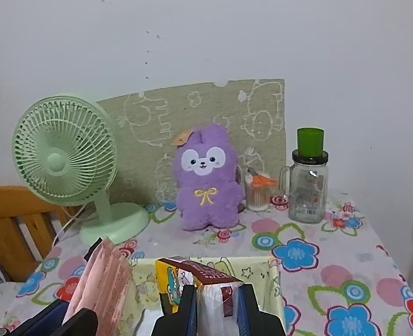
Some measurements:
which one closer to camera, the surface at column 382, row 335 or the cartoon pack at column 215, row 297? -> The cartoon pack at column 215, row 297
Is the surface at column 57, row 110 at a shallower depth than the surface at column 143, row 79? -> Yes
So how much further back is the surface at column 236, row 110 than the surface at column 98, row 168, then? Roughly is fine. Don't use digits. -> Six inches
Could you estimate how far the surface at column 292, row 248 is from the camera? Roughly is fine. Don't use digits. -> Seventeen inches
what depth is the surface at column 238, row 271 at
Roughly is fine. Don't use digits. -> Eleven inches
